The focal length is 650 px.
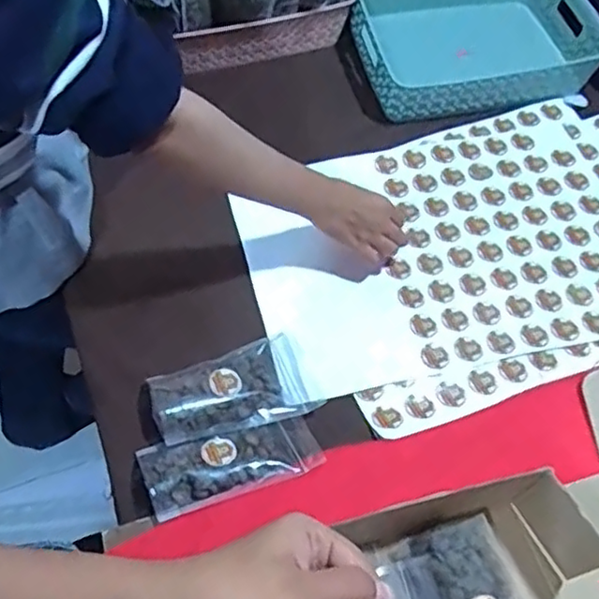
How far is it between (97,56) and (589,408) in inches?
23.39

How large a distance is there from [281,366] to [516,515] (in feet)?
0.868

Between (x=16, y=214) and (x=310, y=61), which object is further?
(x=310, y=61)

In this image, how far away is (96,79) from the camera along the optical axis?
17.54 inches

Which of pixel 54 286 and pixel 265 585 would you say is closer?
pixel 265 585

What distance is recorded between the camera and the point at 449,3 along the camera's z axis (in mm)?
1022

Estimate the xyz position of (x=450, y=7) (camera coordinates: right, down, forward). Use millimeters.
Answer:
(226, -447, 1024)

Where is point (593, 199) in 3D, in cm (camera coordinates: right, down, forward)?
(37.2, -12.8, 87.8)

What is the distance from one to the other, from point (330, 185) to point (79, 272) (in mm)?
303

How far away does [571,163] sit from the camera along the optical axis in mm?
906

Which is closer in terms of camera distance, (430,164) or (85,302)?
(85,302)

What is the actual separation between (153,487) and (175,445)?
0.053m

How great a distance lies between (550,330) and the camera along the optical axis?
0.773 m

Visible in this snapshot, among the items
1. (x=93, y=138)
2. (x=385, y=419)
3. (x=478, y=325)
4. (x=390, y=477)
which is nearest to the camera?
(x=93, y=138)

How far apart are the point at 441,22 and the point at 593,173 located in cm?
31.5

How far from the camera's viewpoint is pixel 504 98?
923 mm

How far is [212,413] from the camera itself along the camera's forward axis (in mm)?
651

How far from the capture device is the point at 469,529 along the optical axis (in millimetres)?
581

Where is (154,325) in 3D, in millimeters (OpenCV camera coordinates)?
(-170, 31, 739)

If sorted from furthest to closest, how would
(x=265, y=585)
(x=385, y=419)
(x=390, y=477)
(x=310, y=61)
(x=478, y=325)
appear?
(x=310, y=61) → (x=478, y=325) → (x=385, y=419) → (x=390, y=477) → (x=265, y=585)

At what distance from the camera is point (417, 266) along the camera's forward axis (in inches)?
31.42

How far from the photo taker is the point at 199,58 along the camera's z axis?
89.8 cm

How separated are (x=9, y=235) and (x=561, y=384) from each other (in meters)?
0.600
